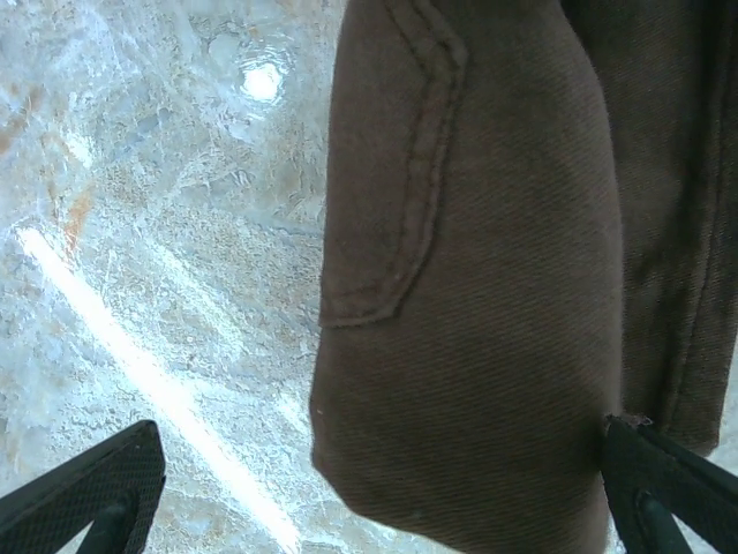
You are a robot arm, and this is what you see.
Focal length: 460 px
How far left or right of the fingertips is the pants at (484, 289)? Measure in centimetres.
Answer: My estimate is 2.1 centimetres to the right.
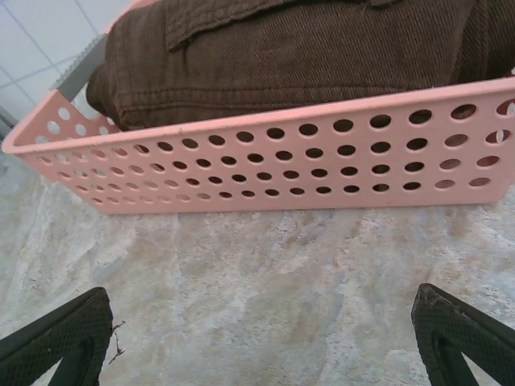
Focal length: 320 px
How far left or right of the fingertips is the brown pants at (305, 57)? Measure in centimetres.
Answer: My estimate is 2.0 centimetres to the right.
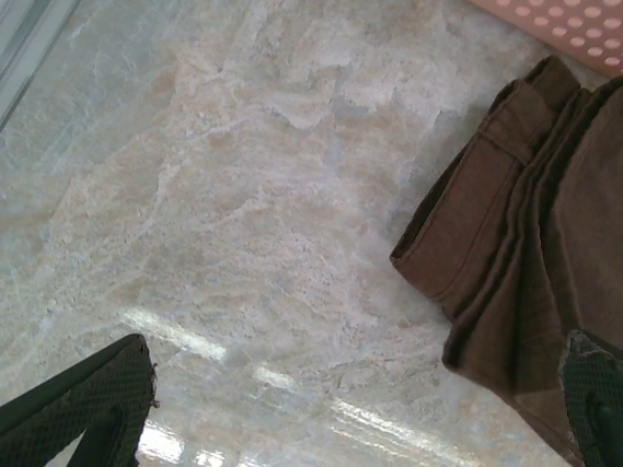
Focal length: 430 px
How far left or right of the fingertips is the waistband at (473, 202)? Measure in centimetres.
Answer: My estimate is 7.1 centimetres to the right.
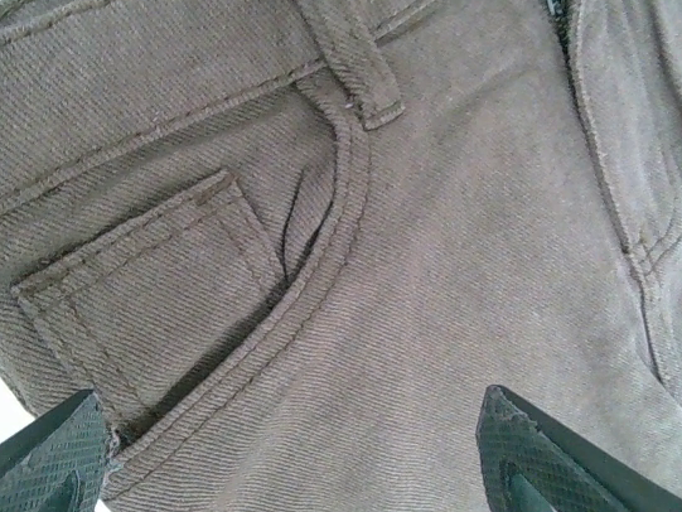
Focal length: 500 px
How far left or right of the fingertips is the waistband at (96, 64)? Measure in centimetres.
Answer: My estimate is 4.3 centimetres to the left.
